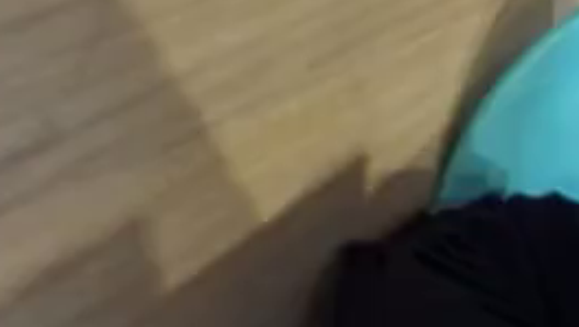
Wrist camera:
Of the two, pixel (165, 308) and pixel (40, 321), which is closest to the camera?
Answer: pixel (40, 321)
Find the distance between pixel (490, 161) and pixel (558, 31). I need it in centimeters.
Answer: 3.6
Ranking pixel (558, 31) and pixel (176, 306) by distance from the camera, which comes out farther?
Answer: pixel (558, 31)
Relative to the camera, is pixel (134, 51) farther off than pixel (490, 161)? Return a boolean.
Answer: False
